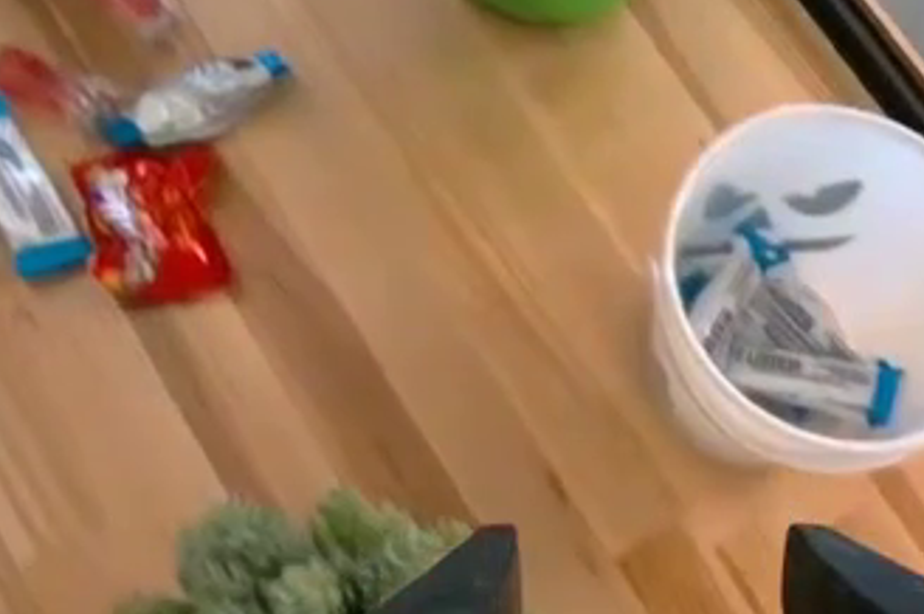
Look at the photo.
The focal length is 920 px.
Is `depth(the white cup) - depth(the spiky plant)` positive or negative? Positive
Should the camera swing left or right to carry the white cup away from the centre of the view? Left
To carry something from the white cup over to the spiky plant, which direction in the camera image does the arm travel, left or right? Left
